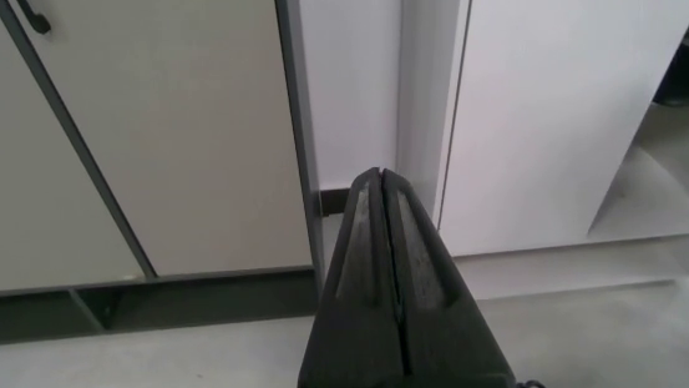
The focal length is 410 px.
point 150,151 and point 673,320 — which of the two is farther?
point 673,320

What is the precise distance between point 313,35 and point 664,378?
2.266 feet

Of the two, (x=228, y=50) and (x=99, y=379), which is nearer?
(x=228, y=50)

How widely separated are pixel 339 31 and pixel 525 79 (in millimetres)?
299

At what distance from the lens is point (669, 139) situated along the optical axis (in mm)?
645

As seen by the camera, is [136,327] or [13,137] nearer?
[13,137]

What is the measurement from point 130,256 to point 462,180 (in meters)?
0.418

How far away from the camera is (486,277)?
2.081 feet

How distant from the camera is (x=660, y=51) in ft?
1.306

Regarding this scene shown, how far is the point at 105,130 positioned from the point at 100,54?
7.7 centimetres

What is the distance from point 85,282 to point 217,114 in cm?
31.8

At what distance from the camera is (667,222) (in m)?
0.580

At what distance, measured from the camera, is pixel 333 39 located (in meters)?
0.606

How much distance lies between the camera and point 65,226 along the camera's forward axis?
0.466m

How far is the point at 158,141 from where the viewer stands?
0.410m

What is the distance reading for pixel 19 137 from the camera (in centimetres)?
39.3

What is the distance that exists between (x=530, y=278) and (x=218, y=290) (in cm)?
48.9

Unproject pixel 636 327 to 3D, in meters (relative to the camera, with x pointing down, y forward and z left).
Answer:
(0.202, 0.600, -0.441)

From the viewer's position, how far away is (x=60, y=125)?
388mm

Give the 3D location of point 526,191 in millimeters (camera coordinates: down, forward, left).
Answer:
(-3, 497, -224)

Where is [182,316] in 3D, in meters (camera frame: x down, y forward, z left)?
(0.186, 0.614, 0.246)
